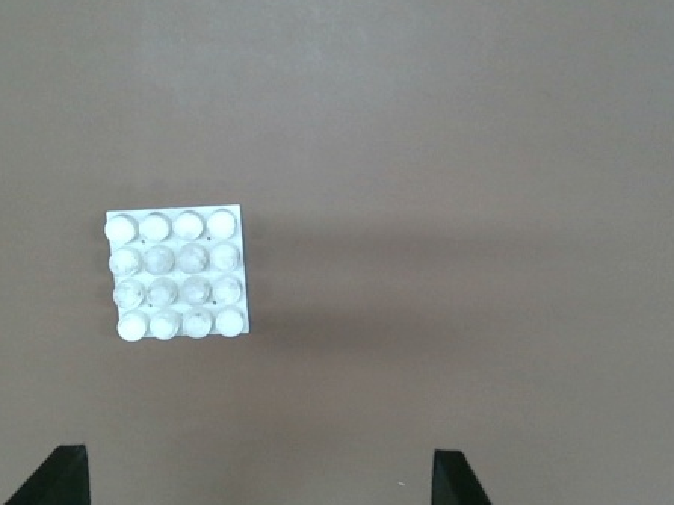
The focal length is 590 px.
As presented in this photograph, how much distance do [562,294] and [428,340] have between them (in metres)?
0.139

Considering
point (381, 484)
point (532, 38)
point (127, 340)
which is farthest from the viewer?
point (381, 484)

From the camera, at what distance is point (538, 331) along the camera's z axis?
592mm

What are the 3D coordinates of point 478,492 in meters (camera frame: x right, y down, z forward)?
(0.032, 0.054, 0.133)

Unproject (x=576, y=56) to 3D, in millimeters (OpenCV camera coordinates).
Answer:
(216, -177, 536)

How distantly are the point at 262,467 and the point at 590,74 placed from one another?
1.647ft

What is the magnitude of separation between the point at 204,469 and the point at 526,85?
49.9 cm

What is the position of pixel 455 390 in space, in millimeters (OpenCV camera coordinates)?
(120, 141, 603)

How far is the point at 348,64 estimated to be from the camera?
53.0 cm

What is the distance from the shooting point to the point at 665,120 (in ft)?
1.812

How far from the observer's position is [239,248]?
21.89 inches

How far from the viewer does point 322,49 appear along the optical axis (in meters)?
0.526

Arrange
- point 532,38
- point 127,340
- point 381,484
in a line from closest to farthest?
point 532,38, point 127,340, point 381,484

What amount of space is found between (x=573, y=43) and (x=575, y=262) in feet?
0.667

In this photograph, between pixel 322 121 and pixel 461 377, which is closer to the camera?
pixel 322 121

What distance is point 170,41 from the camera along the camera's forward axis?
51.9 cm

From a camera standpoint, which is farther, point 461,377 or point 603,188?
point 461,377

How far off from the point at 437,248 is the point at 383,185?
81 mm

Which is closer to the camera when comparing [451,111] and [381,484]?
[451,111]

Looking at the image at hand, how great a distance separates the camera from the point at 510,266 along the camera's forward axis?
57.7 cm

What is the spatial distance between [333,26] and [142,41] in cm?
17.3

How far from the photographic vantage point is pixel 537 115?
54.6 cm

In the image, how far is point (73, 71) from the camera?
521 mm
